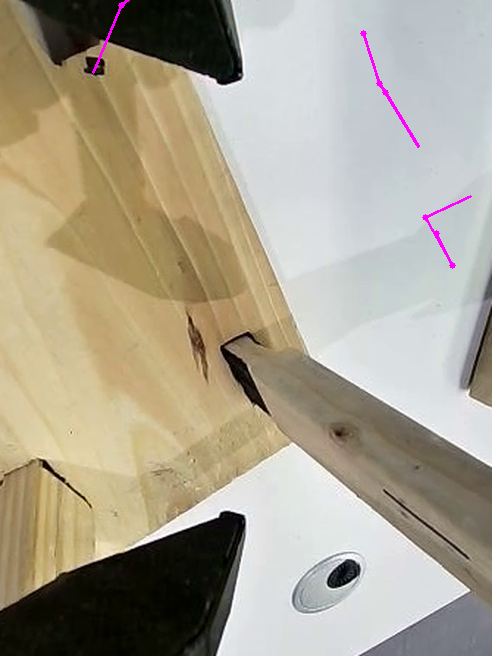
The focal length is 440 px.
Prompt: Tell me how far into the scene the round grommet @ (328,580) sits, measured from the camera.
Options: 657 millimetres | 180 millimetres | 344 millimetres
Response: 344 millimetres

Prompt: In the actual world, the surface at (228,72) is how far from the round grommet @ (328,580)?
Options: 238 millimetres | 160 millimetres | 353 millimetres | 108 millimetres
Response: 353 millimetres

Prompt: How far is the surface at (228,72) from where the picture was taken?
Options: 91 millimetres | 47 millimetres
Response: 91 millimetres

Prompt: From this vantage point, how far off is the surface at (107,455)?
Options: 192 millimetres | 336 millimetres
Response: 192 millimetres

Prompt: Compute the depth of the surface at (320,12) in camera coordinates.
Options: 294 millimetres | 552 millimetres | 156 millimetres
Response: 156 millimetres

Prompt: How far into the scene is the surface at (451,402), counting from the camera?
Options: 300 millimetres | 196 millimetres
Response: 300 millimetres

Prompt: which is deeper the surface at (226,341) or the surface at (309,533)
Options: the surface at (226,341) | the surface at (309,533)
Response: the surface at (309,533)

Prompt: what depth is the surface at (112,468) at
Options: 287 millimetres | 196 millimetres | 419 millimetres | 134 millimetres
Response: 196 millimetres

